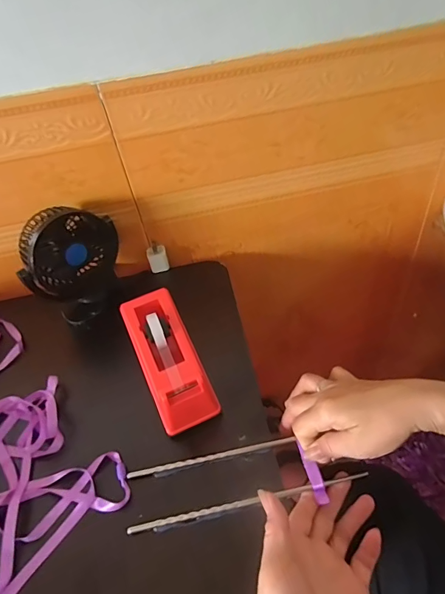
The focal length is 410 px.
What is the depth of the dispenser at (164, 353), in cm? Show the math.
Endpoints: (143, 294), (196, 425)
Physical size ≈ 15.5 cm
Size in pixels = √((196 - 143)² + (425 - 294)²) = 141 px
Distance = focal length · physical size / size in pixels = 410 · 15.5 / 141 = 45.1 cm
